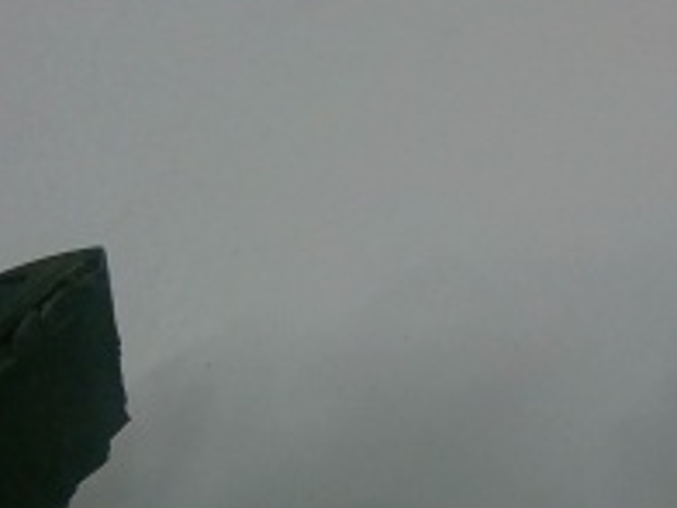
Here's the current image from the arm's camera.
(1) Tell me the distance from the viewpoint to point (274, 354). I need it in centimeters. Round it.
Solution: approx. 15 centimeters
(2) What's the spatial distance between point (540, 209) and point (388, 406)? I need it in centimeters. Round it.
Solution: approx. 6 centimeters
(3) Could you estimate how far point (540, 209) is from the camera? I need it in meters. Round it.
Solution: approx. 0.17 meters
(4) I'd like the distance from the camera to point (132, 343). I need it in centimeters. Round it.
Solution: approx. 15 centimeters
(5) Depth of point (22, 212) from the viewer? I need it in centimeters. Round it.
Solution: approx. 18 centimeters
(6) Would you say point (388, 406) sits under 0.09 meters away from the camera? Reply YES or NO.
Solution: NO
